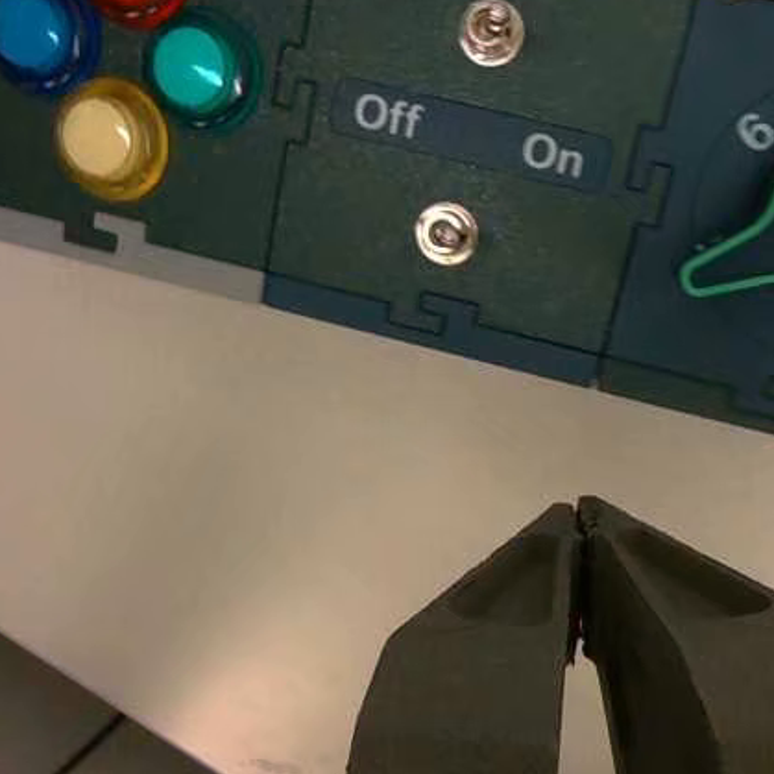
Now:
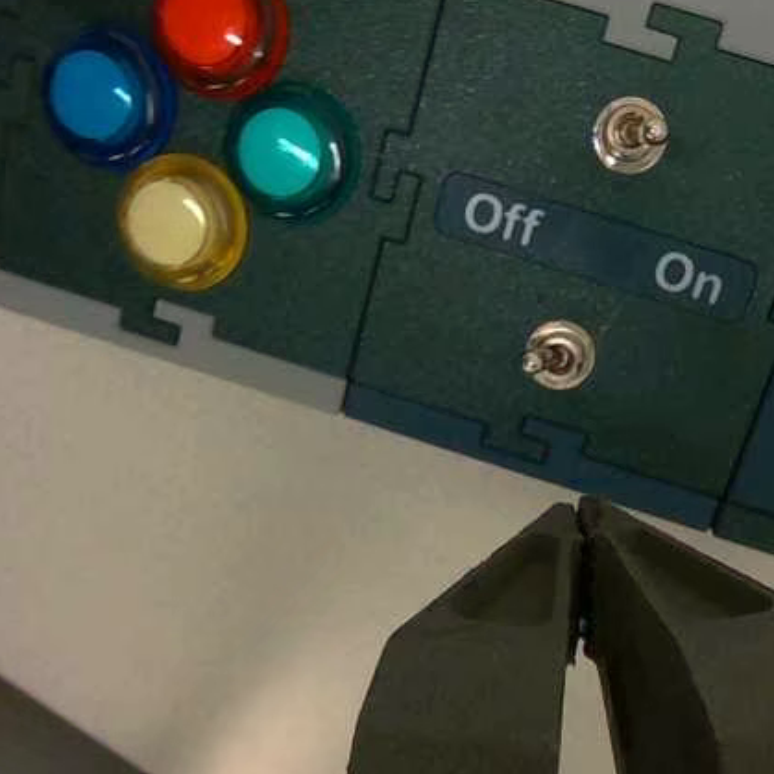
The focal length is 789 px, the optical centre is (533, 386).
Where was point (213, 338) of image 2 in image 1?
[146, 243]
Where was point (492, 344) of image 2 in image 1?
[388, 229]
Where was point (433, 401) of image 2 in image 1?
[341, 285]
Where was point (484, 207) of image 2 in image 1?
[372, 106]
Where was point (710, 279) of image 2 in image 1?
[571, 155]
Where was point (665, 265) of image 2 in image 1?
[532, 145]
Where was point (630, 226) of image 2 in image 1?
[499, 113]
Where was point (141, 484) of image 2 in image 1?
[106, 420]
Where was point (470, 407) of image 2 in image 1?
[373, 288]
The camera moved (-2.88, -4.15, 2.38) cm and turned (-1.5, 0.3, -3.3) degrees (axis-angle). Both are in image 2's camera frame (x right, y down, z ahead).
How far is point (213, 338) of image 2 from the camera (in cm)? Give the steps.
In image 1: (146, 243)
Lens distortion: small
Corrected for the turn = (146, 243) rotated by (1.5, -0.3, 3.3) degrees = (148, 199)
Parallax in y = 199 − 338 = -139 px
Pixels from centre = 199 − 386 = -187 px
Depth = (focal length × move down − pixels from centre × move ahead) ÷ parallax = (789 × (-4.15) − (-187) × 2.38) ÷ (-139) = (-3274.35 − (-445.06)) ÷ (-139) = -2829.29 ÷ (-139) = 20.4 cm
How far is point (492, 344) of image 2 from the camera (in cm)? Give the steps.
In image 1: (388, 229)
Lens distortion: small
Corrected for the turn = (388, 229) rotated by (1.5, -0.3, 3.3) degrees = (393, 199)
Parallax in y = 199 − 344 = -145 px
Pixels from centre = 199 − 386 = -187 px
Depth = (focal length × move down − pixels from centre × move ahead) ÷ parallax = (789 × (-4.15) − (-187) × 2.38) ÷ (-145) = (-3274.35 − (-445.06)) ÷ (-145) = -2829.29 ÷ (-145) = 19.5 cm
